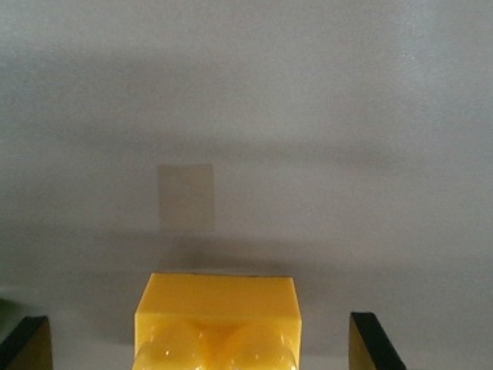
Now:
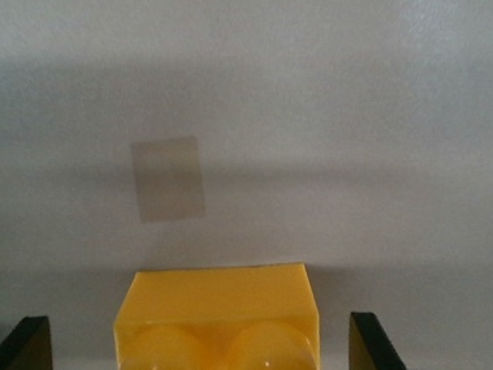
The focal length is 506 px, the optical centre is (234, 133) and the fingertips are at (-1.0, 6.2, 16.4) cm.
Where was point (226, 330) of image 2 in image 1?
[225, 327]
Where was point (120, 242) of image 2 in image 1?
[141, 246]
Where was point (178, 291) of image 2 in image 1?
[187, 291]
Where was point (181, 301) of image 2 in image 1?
[189, 300]
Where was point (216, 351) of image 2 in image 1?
[216, 343]
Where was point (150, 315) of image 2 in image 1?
[163, 309]
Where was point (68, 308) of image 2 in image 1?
[93, 296]
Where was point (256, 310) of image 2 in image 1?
[251, 313]
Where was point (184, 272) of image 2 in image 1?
[192, 276]
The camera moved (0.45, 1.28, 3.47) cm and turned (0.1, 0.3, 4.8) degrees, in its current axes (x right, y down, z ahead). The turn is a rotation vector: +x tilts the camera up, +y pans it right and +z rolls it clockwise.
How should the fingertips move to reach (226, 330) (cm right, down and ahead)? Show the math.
Match in image 1: (225, 327)
Lens distortion: small
With the camera's turn undone = (225, 327) rotated by (-0.1, -0.3, -4.8) degrees = (239, 328)
Parallax in x = 239 - 226 = 13 px
Pixels from centre = 239 - 234 = 5 px
Depth = (focal length * move right - pixels from centre * move ahead) / parallax = (506 * 0.45 - 5 * 3.47) / 13 = (227.7 - 17.35) / 13 = 210.35 / 13 = 16.2 cm
Right of the camera = (x - centre x) * depth / focal length = (226 - 234) * 16.2 / 506 = -0.3 cm
Down from the camera = (y - centre y) * depth / focal length = (330 - 133) * 16.2 / 506 = 6.3 cm
Offset = (right, down, depth) - fingertips = (-0.3, 6.3, 16.2) - (-1.0, 6.2, 16.4) = (0.7, 0.1, -0.2) cm
Is that point where the fingertips would close? yes
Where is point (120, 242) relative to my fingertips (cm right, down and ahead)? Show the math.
Match in image 1: (141, 246)
Lens distortion: small
With the camera's turn undone = (141, 246) rotated by (-0.1, -0.3, -4.8) degrees = (148, 255)
Parallax in x = 148 - 120 = 28 px
Pixels from centre = 148 - 234 = -86 px
Depth = (focal length * move right - pixels from centre * move ahead) / parallax = (506 * 0.45 - (-86) * 3.47) / 28 = (227.7 - (-298.42)) / 28 = 526.12 / 28 = 18.8 cm
Right of the camera = (x - centre x) * depth / focal length = (120 - 234) * 18.8 / 506 = -4.2 cm
Down from the camera = (y - centre y) * depth / focal length = (242 - 133) * 18.8 / 506 = 4.0 cm
Offset = (right, down, depth) - fingertips = (-4.2, 4.0, 18.8) - (-1.0, 6.2, 16.4) = (-3.2, -2.2, 2.4) cm
Is that point where the fingertips would close? no
